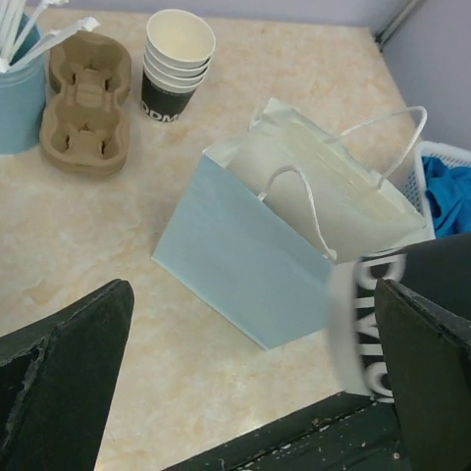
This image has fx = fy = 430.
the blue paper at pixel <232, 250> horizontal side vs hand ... left
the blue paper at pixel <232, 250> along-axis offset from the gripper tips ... 0.197 meters
